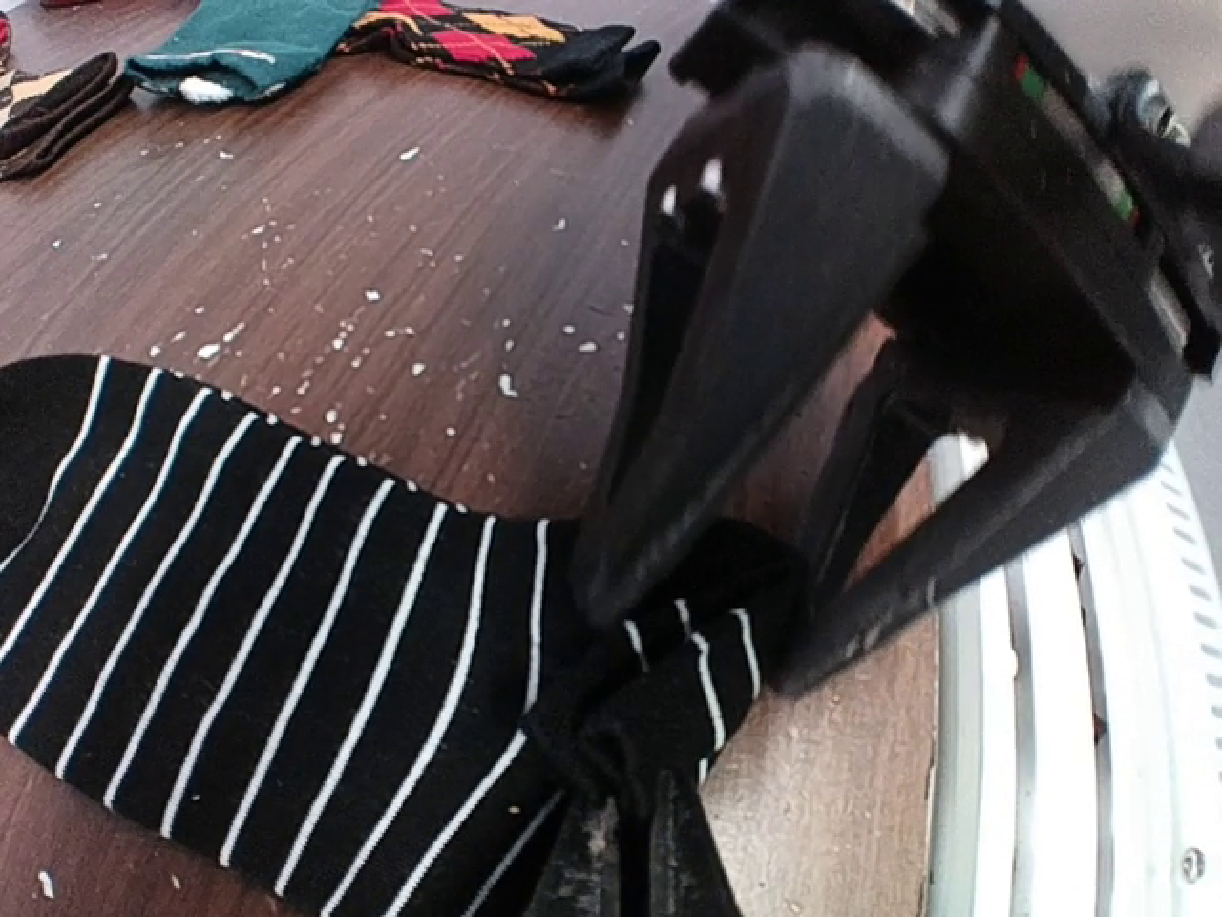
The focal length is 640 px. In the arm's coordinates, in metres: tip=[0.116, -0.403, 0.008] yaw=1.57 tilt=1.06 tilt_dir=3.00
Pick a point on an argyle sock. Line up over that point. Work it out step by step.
Argyle sock: pixel (524, 52)
Where the gripper would land: (625, 808)
Error right in the image ≈ -0.049 m
Error up in the image ≈ 0.273 m
Image right, in the arm's axes = (cos(yaw), sin(yaw)) = (cos(1.57), sin(1.57)) = (0.001, 1.000)
Image up, in the arm's axes = (-sin(yaw), cos(yaw)) = (-1.000, 0.001)
Move = error right · image right + error up · image up = -0.049 · (0.001, 1.000) + 0.273 · (-1.000, 0.001) = (-0.273, -0.049) m
Goal = tip + move = (0.116, -0.403) + (-0.273, -0.049) = (-0.157, -0.452) m
Length of the move = √((-0.273)² + (-0.049)²) = 0.277 m
Lined up already (within 0.02 m)? 0.277 ≥ 0.02, so no
